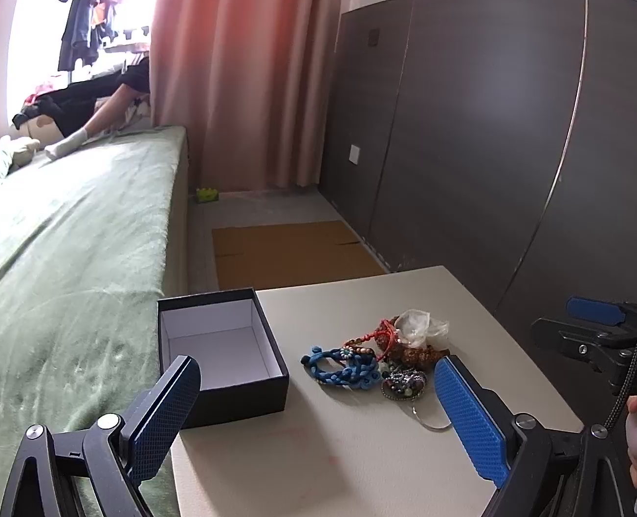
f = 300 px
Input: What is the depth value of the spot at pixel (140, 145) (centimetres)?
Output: around 101.0 centimetres
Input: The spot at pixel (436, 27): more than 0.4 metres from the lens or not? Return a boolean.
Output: true
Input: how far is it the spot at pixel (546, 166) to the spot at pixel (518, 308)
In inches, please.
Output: around 14.8 inches
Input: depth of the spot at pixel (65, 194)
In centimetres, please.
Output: around 59.5 centimetres
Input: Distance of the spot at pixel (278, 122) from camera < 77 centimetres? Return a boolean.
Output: false
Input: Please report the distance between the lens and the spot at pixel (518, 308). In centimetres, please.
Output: around 67.0 centimetres
